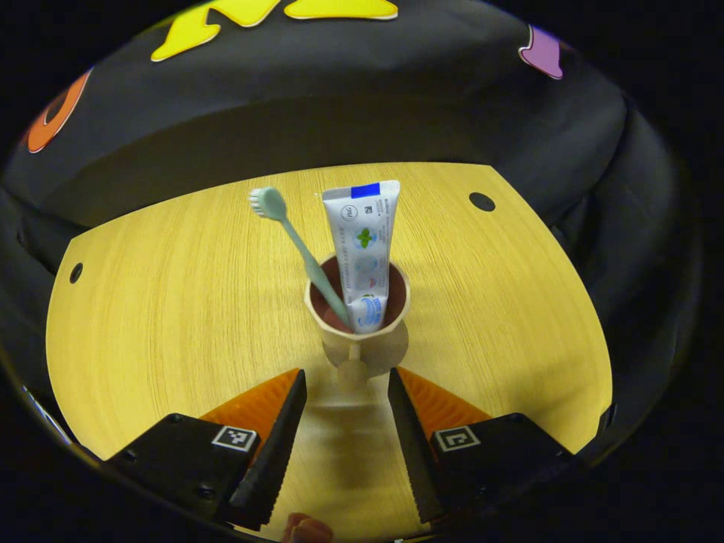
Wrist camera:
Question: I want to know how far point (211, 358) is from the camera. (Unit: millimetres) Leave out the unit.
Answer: 192

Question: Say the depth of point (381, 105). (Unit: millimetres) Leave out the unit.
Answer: 275

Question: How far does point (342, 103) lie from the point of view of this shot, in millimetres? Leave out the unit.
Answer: 258

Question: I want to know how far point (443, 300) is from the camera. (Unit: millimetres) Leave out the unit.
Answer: 239

